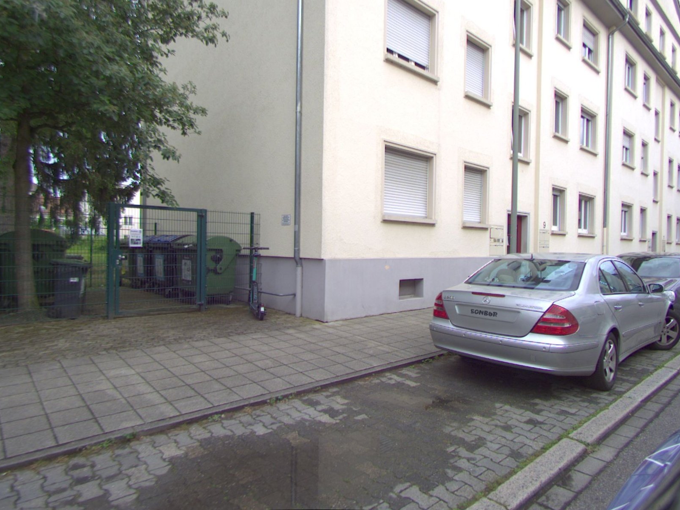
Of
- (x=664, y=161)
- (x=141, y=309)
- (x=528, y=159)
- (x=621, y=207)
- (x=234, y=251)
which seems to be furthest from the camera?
(x=664, y=161)

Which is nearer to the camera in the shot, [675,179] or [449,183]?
[449,183]

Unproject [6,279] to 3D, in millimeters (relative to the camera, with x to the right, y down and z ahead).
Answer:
(-5929, 411, 7228)

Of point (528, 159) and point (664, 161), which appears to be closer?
point (528, 159)

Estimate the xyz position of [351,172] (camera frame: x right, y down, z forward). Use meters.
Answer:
(0.21, -1.48, 7.84)

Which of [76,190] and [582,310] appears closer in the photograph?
[582,310]

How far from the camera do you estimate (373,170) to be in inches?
324

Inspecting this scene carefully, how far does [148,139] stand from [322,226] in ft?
10.1

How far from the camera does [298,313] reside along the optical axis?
7800mm

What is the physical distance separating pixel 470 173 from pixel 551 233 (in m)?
4.77

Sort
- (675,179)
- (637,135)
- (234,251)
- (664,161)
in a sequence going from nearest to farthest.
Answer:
1. (234,251)
2. (637,135)
3. (664,161)
4. (675,179)

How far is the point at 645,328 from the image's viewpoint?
5.51m

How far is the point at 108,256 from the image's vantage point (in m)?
6.84

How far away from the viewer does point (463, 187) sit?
10372 millimetres

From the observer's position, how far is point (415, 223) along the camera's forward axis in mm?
9164

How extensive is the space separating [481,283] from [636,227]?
18563 millimetres

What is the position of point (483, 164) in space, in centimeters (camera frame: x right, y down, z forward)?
(368, -224, 1101)

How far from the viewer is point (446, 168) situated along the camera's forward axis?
9924 mm

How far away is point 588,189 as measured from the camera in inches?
633

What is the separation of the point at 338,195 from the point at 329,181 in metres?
0.31

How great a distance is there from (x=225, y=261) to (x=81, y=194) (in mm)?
12933

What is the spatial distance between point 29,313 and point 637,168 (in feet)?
75.4

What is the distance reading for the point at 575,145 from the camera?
597 inches
